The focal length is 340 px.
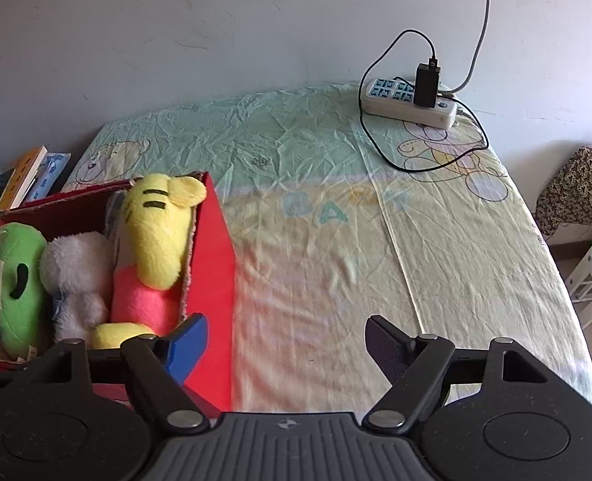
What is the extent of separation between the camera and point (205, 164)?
522mm

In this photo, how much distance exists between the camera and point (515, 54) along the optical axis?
565 mm

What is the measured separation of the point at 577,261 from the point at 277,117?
1362 millimetres

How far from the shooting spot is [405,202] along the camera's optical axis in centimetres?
43.0

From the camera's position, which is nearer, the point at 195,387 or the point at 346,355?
the point at 195,387

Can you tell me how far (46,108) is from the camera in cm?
62.4

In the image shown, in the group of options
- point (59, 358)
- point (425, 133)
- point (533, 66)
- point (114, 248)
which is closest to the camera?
point (59, 358)

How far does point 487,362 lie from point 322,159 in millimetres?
451

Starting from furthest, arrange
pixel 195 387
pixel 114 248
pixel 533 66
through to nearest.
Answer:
pixel 533 66
pixel 114 248
pixel 195 387

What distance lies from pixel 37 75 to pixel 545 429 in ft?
3.003

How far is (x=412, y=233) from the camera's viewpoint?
398mm

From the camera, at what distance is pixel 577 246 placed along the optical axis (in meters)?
1.066

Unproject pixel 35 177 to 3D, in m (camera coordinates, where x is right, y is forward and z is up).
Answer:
(-0.558, 0.574, 0.133)

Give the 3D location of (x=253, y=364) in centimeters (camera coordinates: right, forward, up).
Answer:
(-4.0, 31.6, -11.9)

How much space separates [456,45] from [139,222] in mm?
686

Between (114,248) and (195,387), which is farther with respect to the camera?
(114,248)

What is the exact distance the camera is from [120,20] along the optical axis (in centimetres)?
50.5

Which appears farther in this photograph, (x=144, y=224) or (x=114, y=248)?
(x=114, y=248)

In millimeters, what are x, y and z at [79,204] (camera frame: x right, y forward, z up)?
(-230, 313, 37)

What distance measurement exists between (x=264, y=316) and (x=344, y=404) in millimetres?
122

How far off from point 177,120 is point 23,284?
50.0 cm

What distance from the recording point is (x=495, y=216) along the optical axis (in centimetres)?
39.9

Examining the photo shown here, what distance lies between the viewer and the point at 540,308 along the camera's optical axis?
0.311 m
